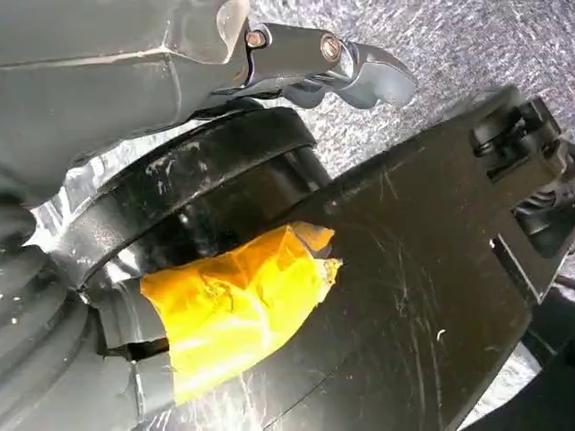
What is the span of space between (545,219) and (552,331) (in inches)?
4.47

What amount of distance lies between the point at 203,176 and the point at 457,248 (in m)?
0.092

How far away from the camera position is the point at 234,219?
0.121m

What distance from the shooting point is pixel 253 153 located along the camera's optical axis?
126 mm

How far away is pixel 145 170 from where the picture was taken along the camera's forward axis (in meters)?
0.117

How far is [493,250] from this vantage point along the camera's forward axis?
14.5 cm

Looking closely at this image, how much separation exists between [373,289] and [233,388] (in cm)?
5.1

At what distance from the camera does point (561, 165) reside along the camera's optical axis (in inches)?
6.31

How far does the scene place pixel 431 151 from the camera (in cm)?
14.7

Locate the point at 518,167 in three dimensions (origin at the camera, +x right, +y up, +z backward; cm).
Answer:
(9.9, 2.1, -16.2)

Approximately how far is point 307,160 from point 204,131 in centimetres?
4.0

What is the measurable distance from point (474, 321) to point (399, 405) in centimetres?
4.1

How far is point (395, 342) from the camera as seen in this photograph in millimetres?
120

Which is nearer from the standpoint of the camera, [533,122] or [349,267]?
[349,267]

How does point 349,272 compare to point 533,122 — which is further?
point 533,122

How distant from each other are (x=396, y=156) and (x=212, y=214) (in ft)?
0.226

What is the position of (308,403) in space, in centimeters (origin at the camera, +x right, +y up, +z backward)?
(0.6, -5.3, -10.9)

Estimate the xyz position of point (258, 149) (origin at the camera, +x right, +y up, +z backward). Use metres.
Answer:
(-0.009, 0.021, -0.127)

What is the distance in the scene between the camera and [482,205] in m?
0.150

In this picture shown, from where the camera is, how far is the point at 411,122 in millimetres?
535

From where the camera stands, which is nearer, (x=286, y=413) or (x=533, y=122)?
(x=286, y=413)
